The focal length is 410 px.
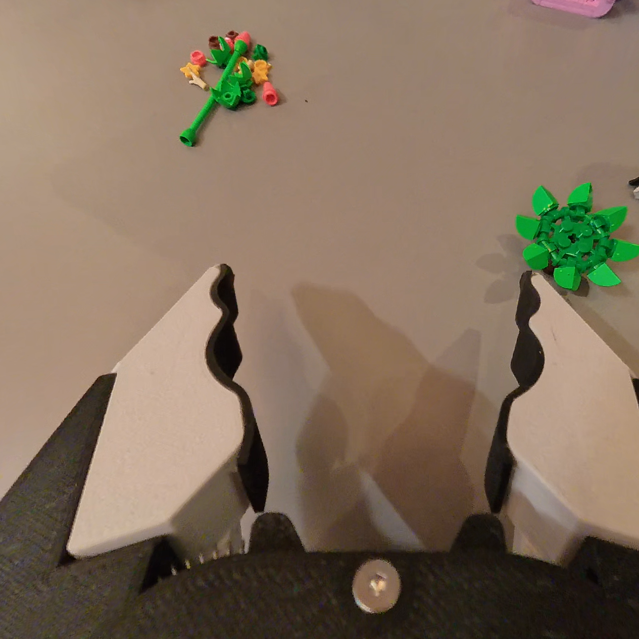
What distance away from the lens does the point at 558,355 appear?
0.279 ft

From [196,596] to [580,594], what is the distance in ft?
0.15

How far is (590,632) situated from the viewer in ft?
0.14

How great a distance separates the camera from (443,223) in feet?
0.59

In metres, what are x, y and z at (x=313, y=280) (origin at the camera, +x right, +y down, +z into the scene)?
(0.000, -0.018, 0.179)

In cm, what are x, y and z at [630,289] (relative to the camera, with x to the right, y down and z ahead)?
(13.9, -1.4, 15.9)

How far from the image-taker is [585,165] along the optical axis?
18.3 cm

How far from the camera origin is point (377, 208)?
0.616 feet

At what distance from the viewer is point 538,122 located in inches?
7.66

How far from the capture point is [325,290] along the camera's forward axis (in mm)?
177

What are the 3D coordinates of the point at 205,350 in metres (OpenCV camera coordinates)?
(-0.024, 0.007, 0.099)

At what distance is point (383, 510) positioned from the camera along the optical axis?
145 mm

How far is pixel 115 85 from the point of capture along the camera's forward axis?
230mm
